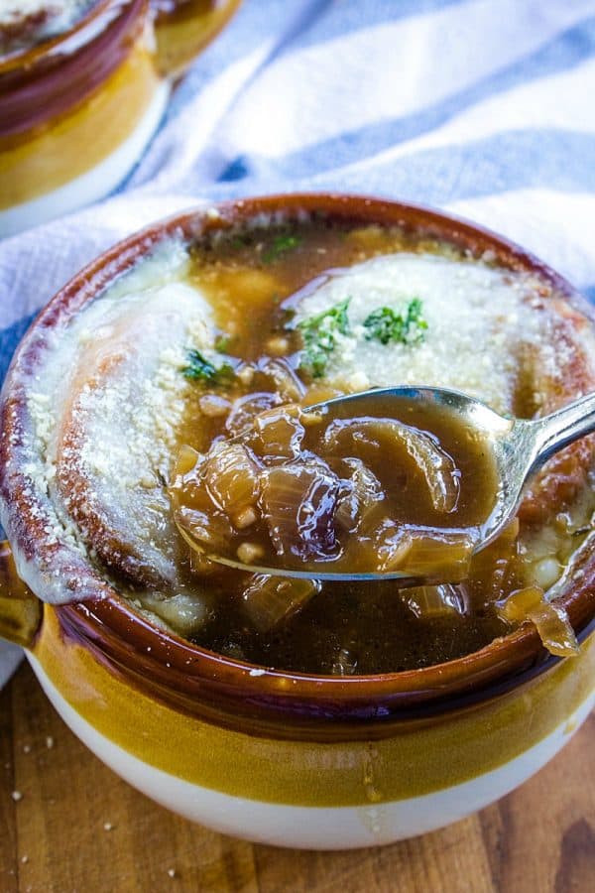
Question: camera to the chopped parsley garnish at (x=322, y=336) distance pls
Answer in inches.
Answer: about 11.7 in

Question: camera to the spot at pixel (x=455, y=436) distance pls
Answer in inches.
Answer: about 10.7 in

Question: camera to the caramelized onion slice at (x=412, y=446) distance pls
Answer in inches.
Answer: about 10.5 in

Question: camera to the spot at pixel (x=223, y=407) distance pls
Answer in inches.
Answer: about 11.2 in

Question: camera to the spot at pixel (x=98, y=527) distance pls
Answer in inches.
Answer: about 10.4 in

